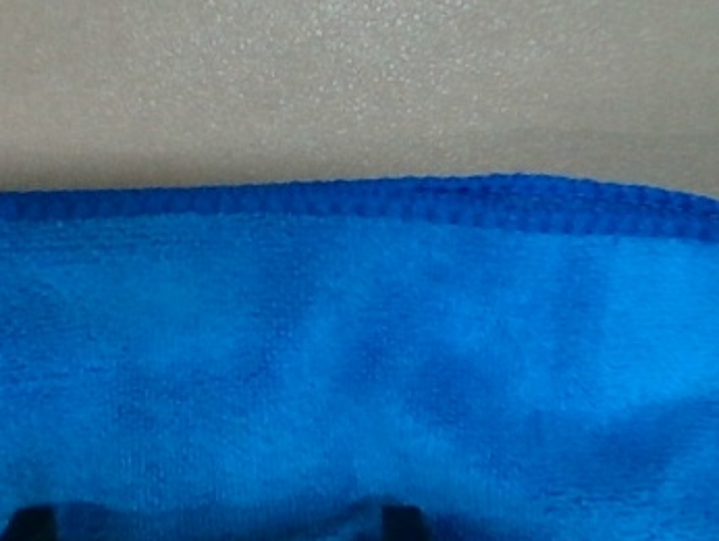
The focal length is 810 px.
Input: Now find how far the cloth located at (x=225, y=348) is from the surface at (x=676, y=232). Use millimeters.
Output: 86 millimetres
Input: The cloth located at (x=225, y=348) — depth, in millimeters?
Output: 146 millimetres
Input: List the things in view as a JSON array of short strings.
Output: ["blue cloth", "greyish-beige surface", "two dark gripper tips"]
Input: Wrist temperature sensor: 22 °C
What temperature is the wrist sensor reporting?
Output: The wrist sensor is reporting 22 °C.
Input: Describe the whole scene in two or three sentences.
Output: A bright blue, soft-looking cloth with a darker blue stitched edge fills the lower part of the view. Behind it is a plain greyish-beige surface with a slight speckled shine. Two small dark tips poke in at the bottom edge, probably the gripper's fingers.
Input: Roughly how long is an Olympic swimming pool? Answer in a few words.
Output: 50 metres
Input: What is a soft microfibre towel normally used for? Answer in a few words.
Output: Wiping, drying or cleaning things
